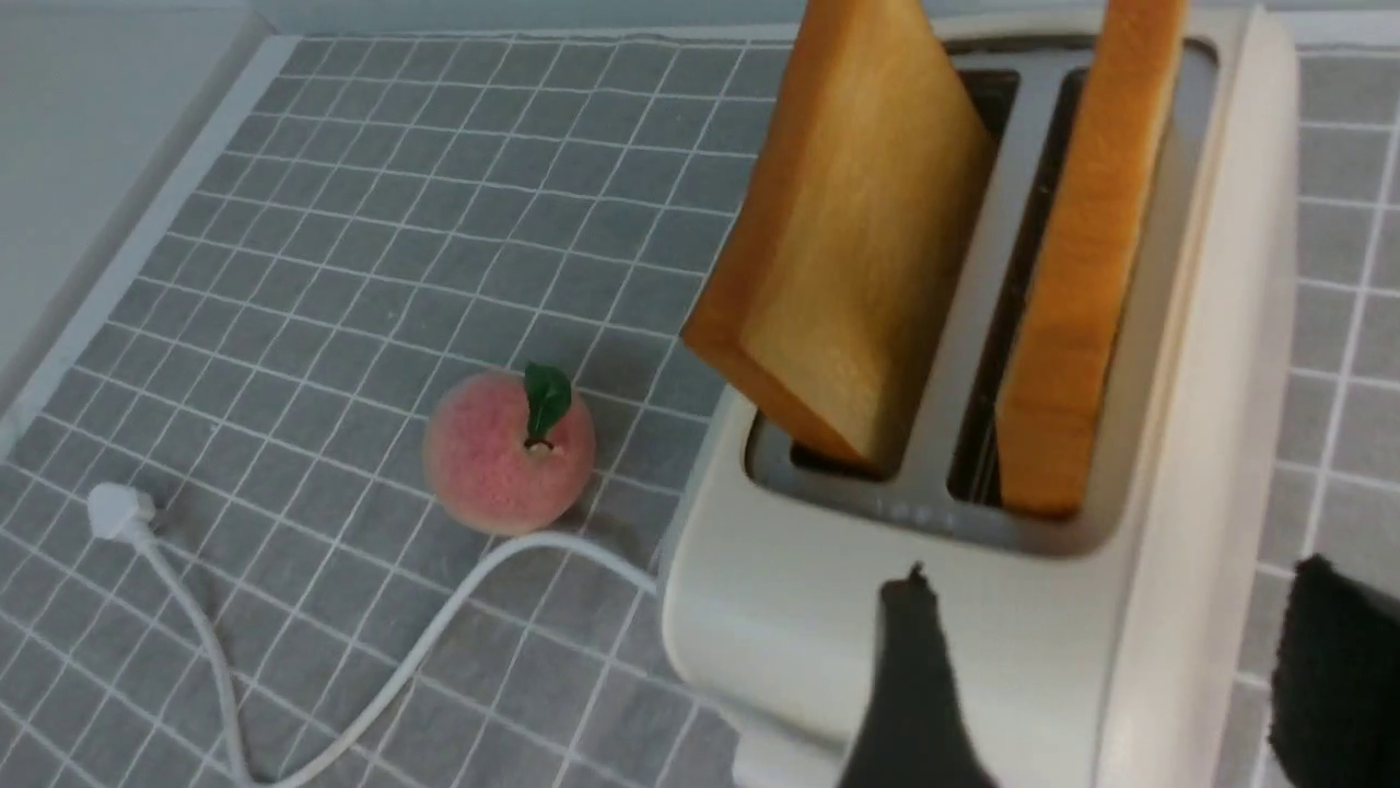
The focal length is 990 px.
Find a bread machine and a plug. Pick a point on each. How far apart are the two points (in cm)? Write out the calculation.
Bread machine: pixel (1096, 603), depth ≈ 19.6 cm
Plug: pixel (118, 505), depth ≈ 59.4 cm
Offset across the image ≈ 43.3 cm
Depth offset = 59.4 - 19.6 = 39.8 cm
Total distance = √(offset across the image² + depth offset²) = √(43.3² + 39.8²) = 58.8 cm
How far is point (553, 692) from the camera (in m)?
0.439
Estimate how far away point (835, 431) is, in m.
0.237
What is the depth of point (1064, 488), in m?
0.208
